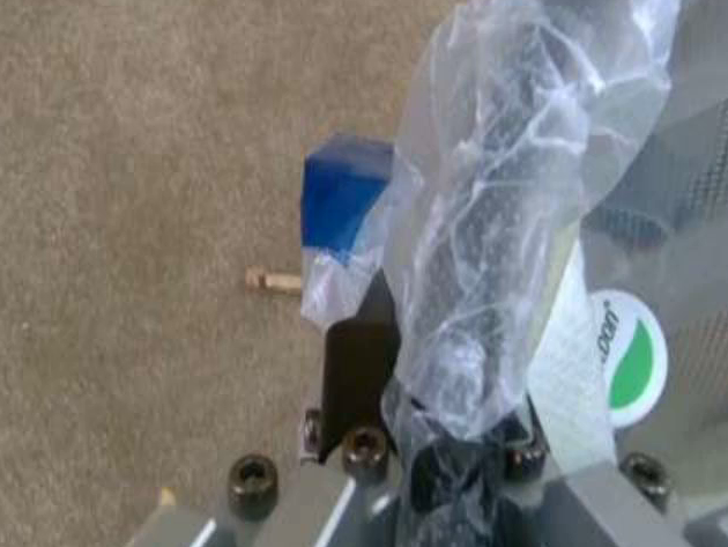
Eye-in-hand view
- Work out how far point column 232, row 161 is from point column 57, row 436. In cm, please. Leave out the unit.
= 24
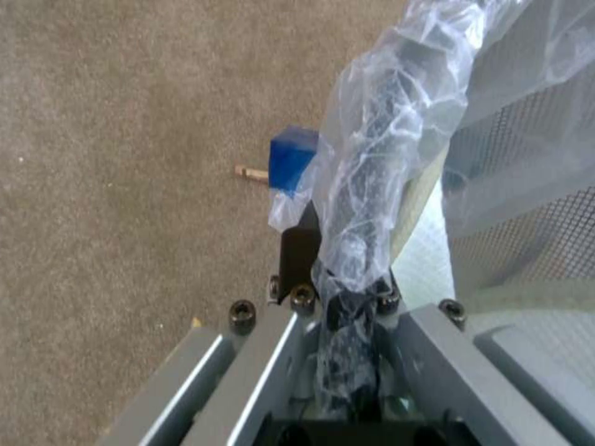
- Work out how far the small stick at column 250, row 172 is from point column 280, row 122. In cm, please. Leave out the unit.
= 10
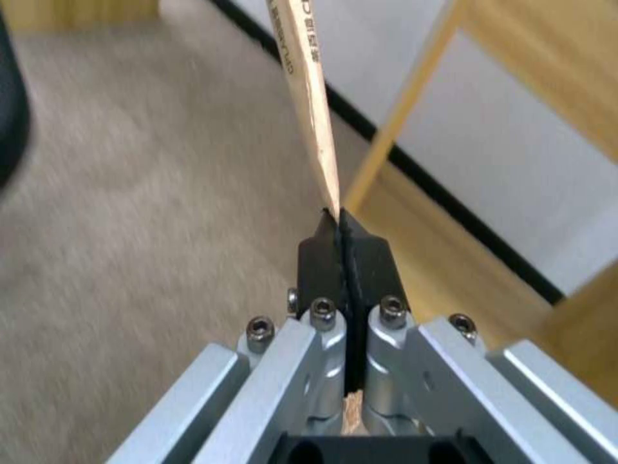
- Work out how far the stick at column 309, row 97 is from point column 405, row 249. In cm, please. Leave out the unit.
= 55
